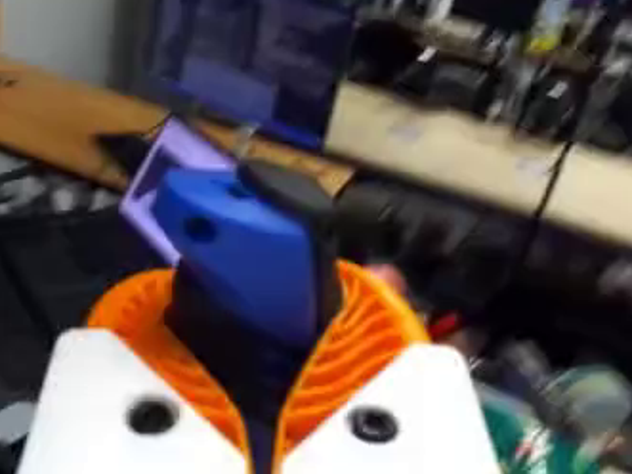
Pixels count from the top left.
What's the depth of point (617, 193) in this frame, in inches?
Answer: around 95.2 in
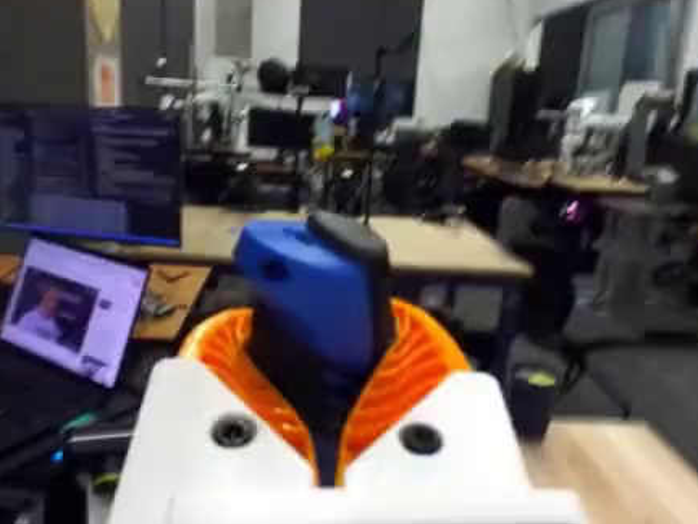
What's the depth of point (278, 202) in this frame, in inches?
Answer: around 167.0 in
